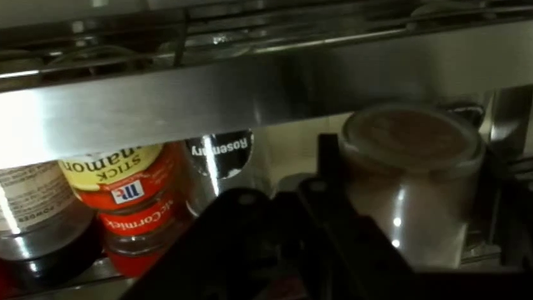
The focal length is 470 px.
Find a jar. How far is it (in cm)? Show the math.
Location: (410, 195)
Edge pixels: (349, 170), (474, 197)
Size in the image = √((474 − 349)² + (197 − 170)²) = 128 px
Physical size ≈ 3.9 cm
Distance from the camera = focal length × physical size ÷ size in the image = 470 × 3.9 ÷ 128 = 14.3 cm
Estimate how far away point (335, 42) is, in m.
0.15
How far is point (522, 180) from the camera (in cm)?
12.9
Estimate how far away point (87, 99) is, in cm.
14.2
